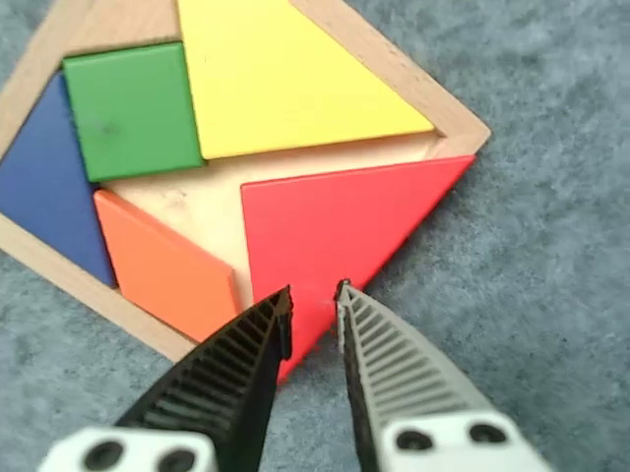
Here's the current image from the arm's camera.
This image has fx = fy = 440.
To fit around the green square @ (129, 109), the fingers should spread 1.4 inches.
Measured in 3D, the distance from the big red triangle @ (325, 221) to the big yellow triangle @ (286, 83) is 1.6 inches.
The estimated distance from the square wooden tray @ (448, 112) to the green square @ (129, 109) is 3.6 inches.
